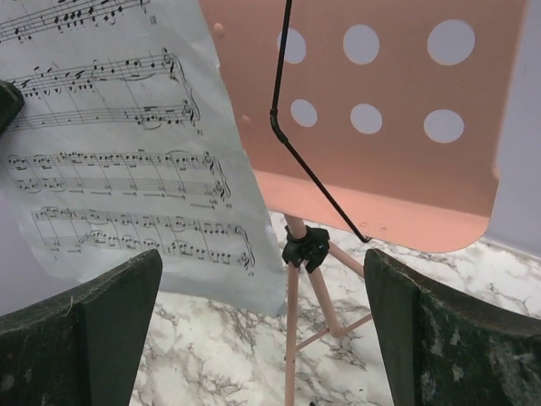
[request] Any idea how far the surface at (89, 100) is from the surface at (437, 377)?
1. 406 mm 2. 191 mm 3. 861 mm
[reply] 2
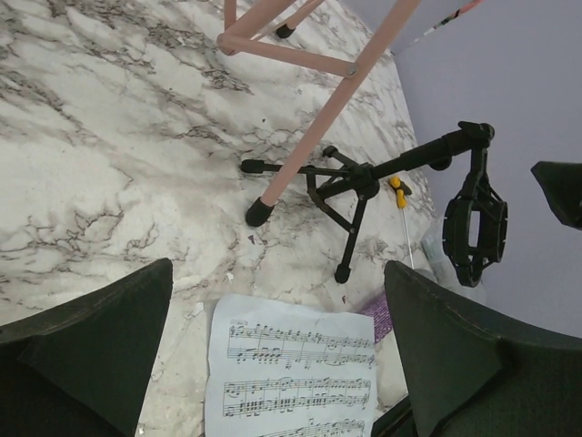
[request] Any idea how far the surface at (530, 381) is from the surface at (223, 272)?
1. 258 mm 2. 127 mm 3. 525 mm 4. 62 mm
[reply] 1
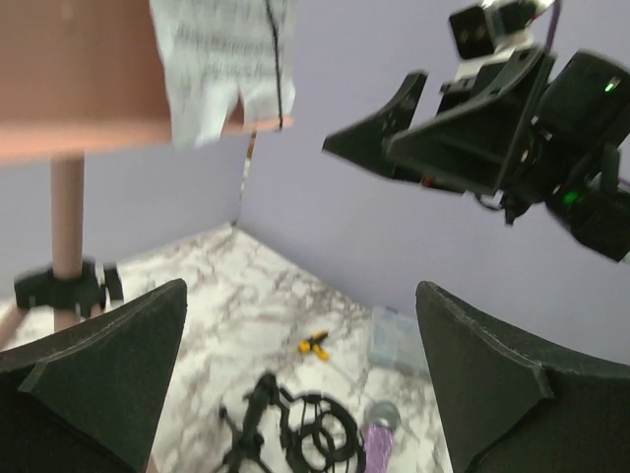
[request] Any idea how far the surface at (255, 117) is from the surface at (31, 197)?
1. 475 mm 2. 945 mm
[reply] 1
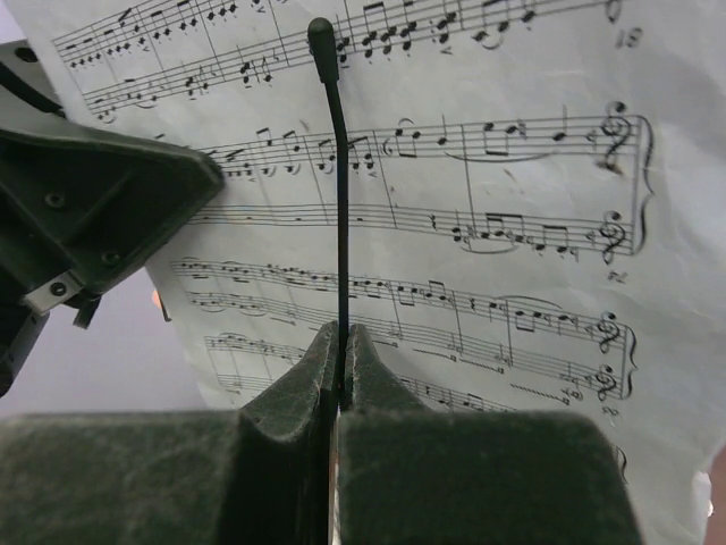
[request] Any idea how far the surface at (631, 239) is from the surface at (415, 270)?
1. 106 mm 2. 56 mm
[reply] 2
